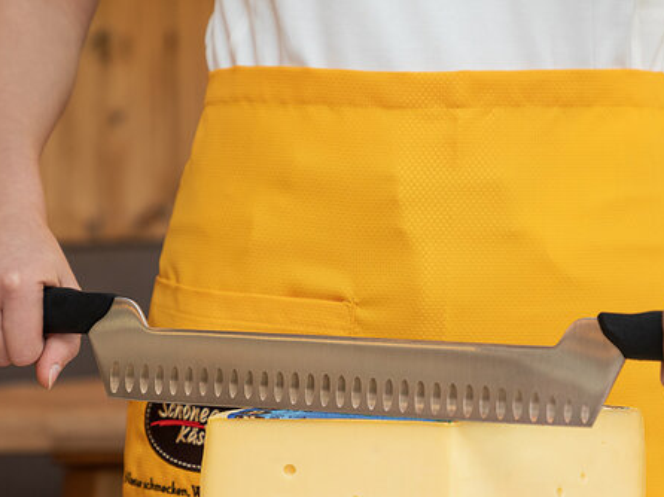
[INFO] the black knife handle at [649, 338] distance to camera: 46 in
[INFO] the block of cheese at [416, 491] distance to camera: 48 in
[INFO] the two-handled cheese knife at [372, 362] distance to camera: 48 in
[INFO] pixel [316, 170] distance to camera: 54 in
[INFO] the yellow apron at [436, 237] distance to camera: 53 in
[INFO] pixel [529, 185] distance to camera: 53 in
